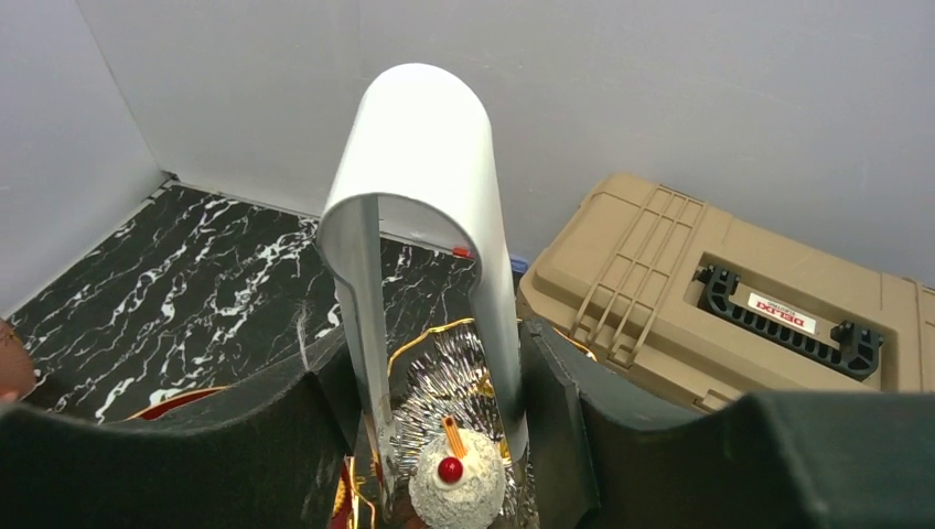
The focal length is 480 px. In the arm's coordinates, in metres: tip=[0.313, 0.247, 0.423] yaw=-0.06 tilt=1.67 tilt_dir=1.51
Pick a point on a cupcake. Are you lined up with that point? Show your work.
Cupcake: at (458, 490)
Spot straight below the gripper: (443, 325)
Gap right in the picture ≈ 0.008 m
Gap up in the picture ≈ 0.000 m
Picture right, in the arm's axes = (cos(yaw), sin(yaw)) = (cos(-0.06), sin(-0.06)) = (0.998, -0.060)
Picture up, in the arm's axes = (-sin(yaw), cos(yaw)) = (0.060, 0.998)
Move = gap right * picture right + gap up * picture up = 0.008 * (0.998, -0.060) + 0.000 * (0.060, 0.998) = (0.008, 0.000) m
Goal = tip + move = (0.313, 0.247) + (0.008, 0.000) = (0.321, 0.247) m
Distance to move = sqrt(0.008^2 + 0.000^2) = 0.008 m
Lined up (within 0.02 m)? 0.008 < 0.02, so yes
